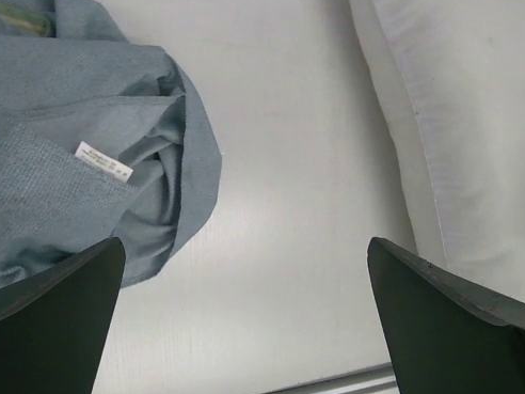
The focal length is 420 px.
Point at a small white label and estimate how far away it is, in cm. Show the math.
Position in the image: (86, 153)
Edges: (78, 148), (128, 176)
Apparent size = √((128 - 78)² + (176 - 148)²) = 57 px
True size ≈ 4.5 cm
Depth = focal length × true size / apparent size = 420 × 4.5 / 57 = 33.2 cm
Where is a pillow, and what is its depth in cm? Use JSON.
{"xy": [458, 26], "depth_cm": 47.7}
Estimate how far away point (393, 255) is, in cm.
12.6
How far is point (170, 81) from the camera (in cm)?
43.3
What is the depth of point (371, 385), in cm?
60.6
